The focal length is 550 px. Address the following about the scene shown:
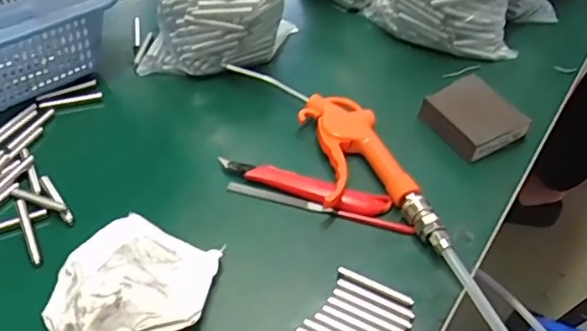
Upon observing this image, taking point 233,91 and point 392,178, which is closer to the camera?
point 392,178

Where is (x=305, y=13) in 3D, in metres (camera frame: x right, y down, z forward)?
(0.016, -0.202, 0.738)

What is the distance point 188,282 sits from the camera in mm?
388

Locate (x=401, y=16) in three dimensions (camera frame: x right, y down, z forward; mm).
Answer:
(122, -169, 627)

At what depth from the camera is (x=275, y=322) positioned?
0.388 metres

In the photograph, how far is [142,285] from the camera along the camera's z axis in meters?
0.379

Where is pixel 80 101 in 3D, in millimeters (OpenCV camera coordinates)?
(-214, -64, 555)

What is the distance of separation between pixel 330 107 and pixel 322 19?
23.1 cm

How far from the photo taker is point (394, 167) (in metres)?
0.477

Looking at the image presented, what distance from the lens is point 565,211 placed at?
4.833ft

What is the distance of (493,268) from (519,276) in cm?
7.2

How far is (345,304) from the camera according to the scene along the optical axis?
39.8cm

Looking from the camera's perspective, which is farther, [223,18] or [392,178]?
[223,18]

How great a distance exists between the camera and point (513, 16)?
68.1 cm

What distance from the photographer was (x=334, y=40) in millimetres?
720

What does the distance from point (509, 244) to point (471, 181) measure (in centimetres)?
106.3

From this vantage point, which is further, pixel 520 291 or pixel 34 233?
pixel 520 291

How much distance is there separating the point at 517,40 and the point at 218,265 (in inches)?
22.47

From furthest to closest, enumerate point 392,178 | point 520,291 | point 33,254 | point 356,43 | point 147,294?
point 520,291 → point 356,43 → point 392,178 → point 33,254 → point 147,294

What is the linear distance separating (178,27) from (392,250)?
30.6cm

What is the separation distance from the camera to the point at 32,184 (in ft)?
1.541

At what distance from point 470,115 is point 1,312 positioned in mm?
427

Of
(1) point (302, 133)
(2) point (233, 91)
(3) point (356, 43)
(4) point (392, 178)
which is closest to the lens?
(4) point (392, 178)
